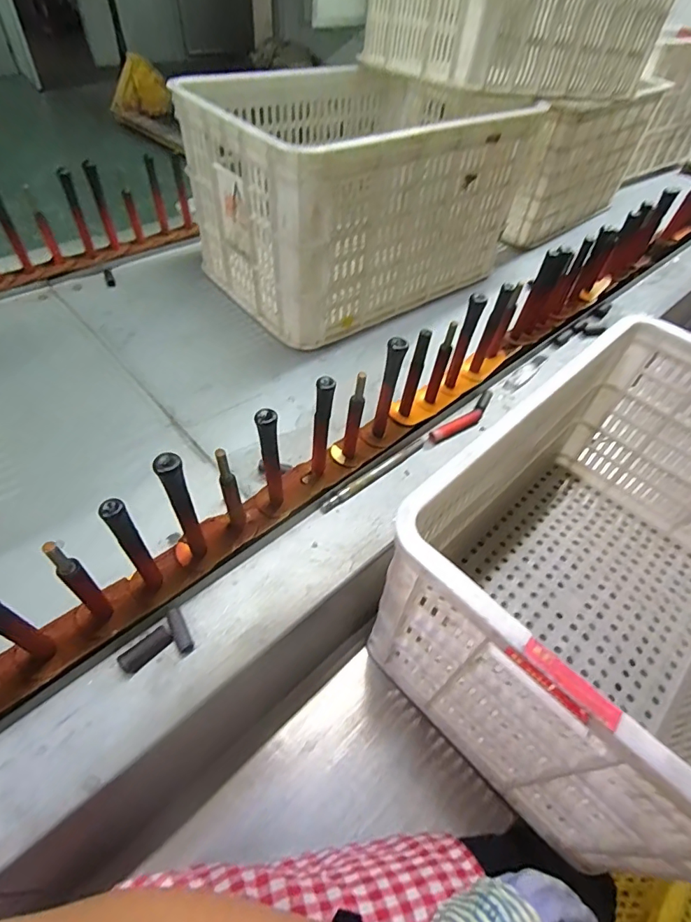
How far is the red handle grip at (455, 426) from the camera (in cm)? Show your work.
Edges: (428, 441), (483, 412)
Physical size ≈ 8.8 cm
Size in the image = √((483 - 428)² + (441 - 412)²) = 62 px
Focal length ≈ 450 px
Distance from the camera = focal length × physical size / size in the image = 450 × 8.8 / 62 = 63.9 cm
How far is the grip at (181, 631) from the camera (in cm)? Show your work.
Edges: (170, 609), (188, 654)
Physical size ≈ 4.7 cm
Size in the image = √((188 - 170)² + (654 - 609)²) = 48 px
Distance from the camera = focal length × physical size / size in the image = 450 × 4.7 / 48 = 44.1 cm
